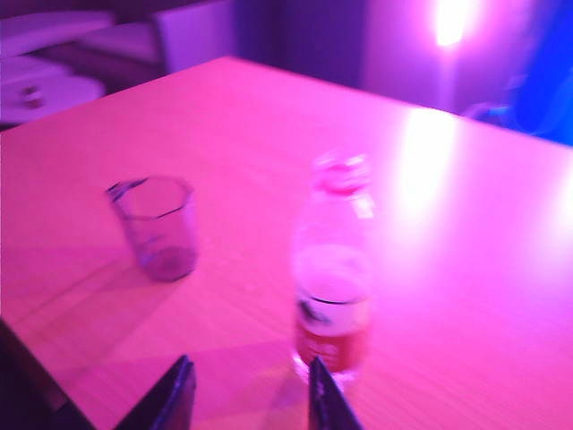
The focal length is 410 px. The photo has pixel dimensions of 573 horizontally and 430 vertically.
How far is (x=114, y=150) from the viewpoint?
742mm

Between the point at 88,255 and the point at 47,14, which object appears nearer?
the point at 88,255

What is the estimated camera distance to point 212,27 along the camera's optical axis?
1.932 metres

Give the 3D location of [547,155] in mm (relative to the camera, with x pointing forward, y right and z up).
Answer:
(730, 457, 104)

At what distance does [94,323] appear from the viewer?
1.421 ft

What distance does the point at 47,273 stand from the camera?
1.616ft

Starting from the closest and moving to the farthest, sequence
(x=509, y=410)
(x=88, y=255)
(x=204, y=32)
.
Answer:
(x=509, y=410) → (x=88, y=255) → (x=204, y=32)

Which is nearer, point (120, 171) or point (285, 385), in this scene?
point (285, 385)

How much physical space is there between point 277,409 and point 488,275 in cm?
29.8

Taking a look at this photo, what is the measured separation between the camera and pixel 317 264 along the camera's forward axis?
0.285 meters

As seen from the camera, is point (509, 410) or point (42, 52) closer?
point (509, 410)

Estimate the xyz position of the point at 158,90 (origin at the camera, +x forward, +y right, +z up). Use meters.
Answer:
(0.981, -0.321, 0.295)

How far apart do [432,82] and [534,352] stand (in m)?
1.263

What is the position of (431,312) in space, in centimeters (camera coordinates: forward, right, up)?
(44.7, 15.3, -10.8)

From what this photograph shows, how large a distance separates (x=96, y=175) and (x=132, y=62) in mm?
1913

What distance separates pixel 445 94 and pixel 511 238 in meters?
1.052

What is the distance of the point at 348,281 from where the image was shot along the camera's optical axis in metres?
0.288

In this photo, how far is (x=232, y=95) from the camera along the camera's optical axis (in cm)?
96.0

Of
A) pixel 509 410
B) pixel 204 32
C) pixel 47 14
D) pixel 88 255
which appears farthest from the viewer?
pixel 47 14

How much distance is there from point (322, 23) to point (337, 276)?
2.063m

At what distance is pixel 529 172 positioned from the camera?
68.4 centimetres

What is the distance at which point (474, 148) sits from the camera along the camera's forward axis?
752 mm

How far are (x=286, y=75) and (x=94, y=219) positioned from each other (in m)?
0.674
